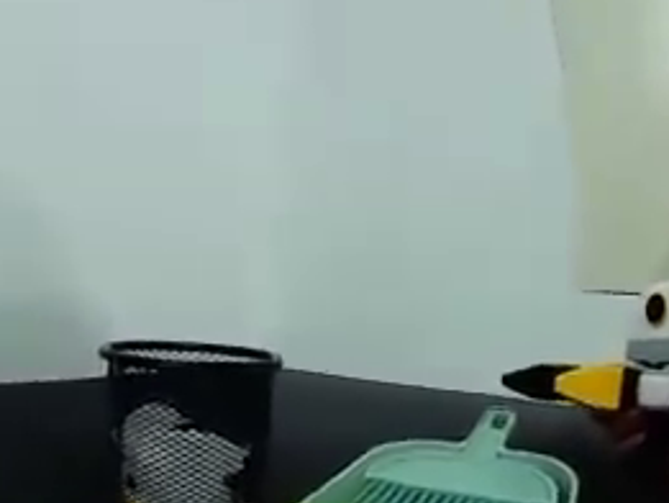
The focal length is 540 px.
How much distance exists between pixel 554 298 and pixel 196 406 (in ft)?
1.949

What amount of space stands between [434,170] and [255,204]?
31.5 centimetres

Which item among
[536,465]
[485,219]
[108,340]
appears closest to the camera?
[536,465]

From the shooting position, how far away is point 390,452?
33.5 cm

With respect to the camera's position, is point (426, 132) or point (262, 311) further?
point (262, 311)

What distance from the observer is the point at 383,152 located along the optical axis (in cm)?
85.2

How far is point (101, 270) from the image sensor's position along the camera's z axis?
0.663 meters

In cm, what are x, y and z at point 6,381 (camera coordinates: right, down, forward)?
(-38.1, 15.5, 54.1)

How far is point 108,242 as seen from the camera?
26.55 inches

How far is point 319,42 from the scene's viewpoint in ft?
3.033

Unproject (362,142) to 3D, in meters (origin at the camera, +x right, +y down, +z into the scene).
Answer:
(0.049, -0.176, 0.873)

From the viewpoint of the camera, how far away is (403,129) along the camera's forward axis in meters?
0.836

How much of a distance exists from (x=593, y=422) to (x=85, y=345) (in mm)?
634

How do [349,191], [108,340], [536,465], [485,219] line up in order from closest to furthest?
[536,465] < [108,340] < [485,219] < [349,191]

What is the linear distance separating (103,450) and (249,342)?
1.827ft

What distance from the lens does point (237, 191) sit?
2.911 ft

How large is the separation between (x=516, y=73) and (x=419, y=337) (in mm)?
415

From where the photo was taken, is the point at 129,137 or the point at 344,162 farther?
the point at 344,162

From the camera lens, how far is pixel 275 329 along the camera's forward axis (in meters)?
0.945

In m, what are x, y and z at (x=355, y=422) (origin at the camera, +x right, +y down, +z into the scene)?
(0.025, 0.173, 0.540)

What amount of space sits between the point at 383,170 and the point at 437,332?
26.2 centimetres

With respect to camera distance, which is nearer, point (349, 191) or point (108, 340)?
point (108, 340)

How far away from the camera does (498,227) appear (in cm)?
75.1
